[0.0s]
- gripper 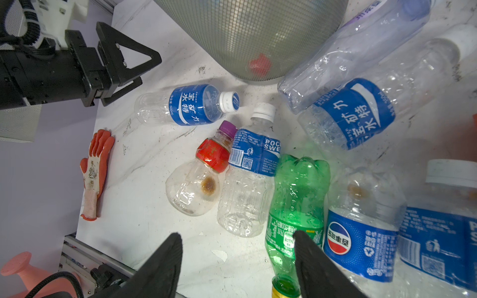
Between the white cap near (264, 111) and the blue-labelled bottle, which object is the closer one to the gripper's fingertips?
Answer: The blue-labelled bottle.
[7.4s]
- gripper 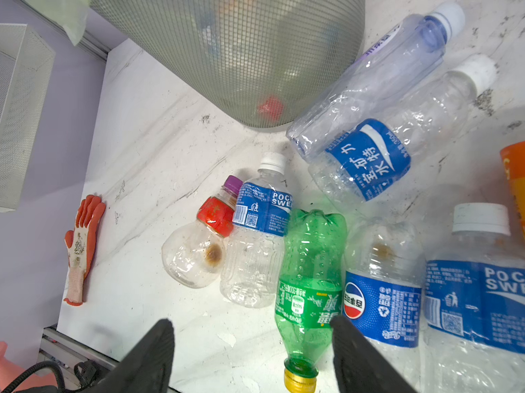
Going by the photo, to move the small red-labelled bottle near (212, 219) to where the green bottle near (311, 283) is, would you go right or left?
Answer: Right.
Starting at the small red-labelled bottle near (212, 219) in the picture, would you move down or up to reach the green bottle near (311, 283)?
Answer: Down.
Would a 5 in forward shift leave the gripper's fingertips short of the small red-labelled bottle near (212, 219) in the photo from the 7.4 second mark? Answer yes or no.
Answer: Yes.
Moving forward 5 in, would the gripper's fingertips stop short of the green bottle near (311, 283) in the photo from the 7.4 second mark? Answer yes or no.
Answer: No.
